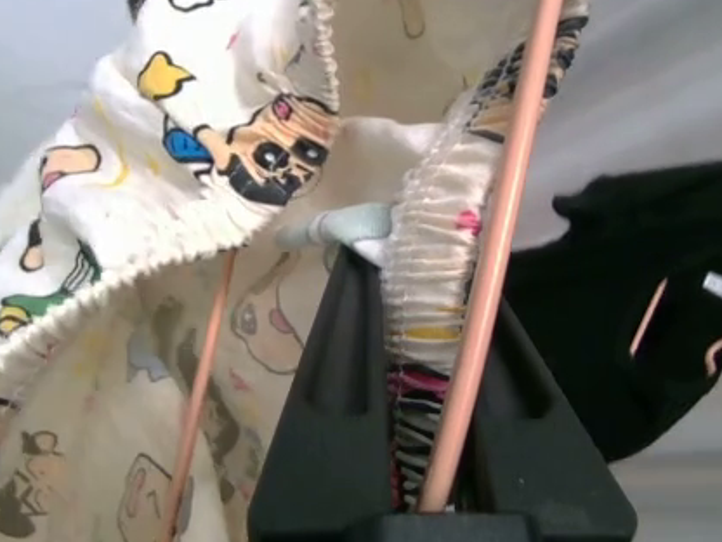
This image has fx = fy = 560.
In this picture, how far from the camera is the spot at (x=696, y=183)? 0.546 metres
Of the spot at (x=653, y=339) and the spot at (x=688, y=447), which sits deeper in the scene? the spot at (x=688, y=447)
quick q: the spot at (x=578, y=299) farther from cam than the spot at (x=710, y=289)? yes
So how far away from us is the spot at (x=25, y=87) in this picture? 1.071 metres
